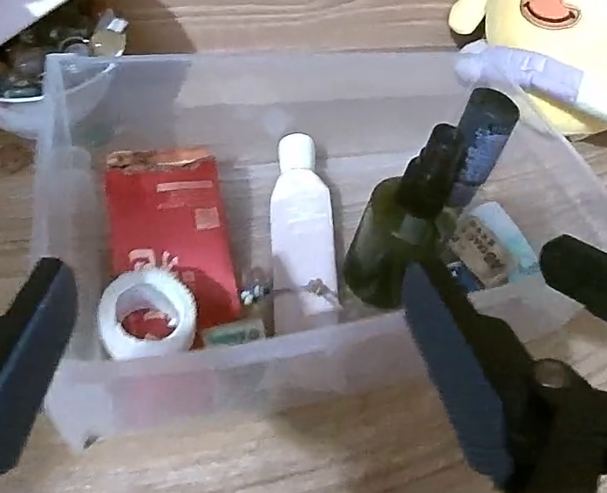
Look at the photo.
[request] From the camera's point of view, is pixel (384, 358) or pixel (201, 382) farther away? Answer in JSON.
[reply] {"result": "pixel (384, 358)"}
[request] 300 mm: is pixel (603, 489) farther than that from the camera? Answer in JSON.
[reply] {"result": false}
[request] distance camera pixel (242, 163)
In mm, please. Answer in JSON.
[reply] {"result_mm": 309}
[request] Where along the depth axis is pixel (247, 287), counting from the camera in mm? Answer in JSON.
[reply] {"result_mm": 253}
